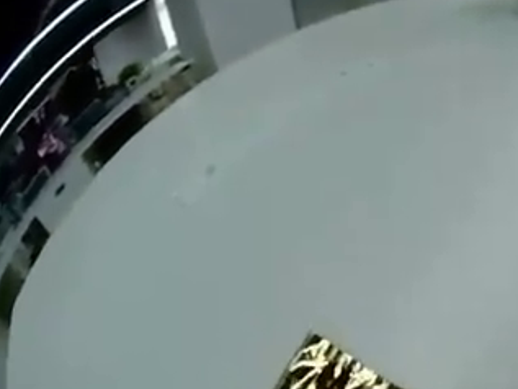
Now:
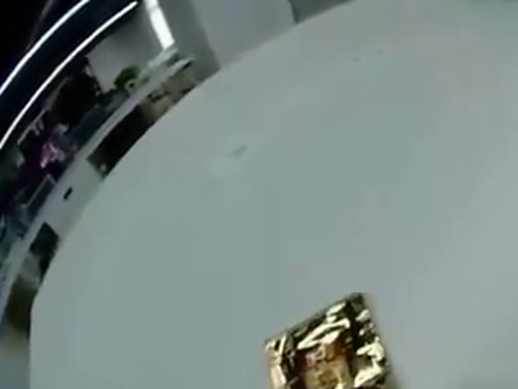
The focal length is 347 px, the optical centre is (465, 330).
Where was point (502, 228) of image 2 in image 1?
[483, 291]
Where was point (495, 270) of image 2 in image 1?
[472, 349]
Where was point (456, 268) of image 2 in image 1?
[424, 345]
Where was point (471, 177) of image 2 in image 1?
[449, 222]
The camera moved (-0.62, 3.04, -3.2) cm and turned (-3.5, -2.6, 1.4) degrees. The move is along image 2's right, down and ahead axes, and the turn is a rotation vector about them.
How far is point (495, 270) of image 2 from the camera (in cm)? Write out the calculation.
In image 1: (472, 349)
Lens distortion: small
Without the rotation = (472, 349) rotated by (3.5, 2.6, -1.4) degrees = (488, 327)
Shift in y = 327 - 270 = 57 px
Pixels from centre = 327 - 330 = -3 px
Depth = (focal length * move down - pixels from centre * move ahead) / shift = (347 * 3.04 - (-3) * (-3.2)) / 57 = (1054.88 - 9.6) / 57 = 1045.28 / 57 = 18.3 cm
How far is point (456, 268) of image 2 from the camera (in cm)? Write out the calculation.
In image 1: (424, 345)
Lens distortion: small
Without the rotation = (424, 345) rotated by (3.5, 2.6, -1.4) degrees = (440, 325)
Shift in y = 325 - 268 = 57 px
Pixels from centre = 325 - 330 = -5 px
Depth = (focal length * move down - pixels from centre * move ahead) / shift = (347 * 3.04 - (-5) * (-3.2)) / 57 = (1054.88 - 16) / 57 = 1038.88 / 57 = 18.2 cm
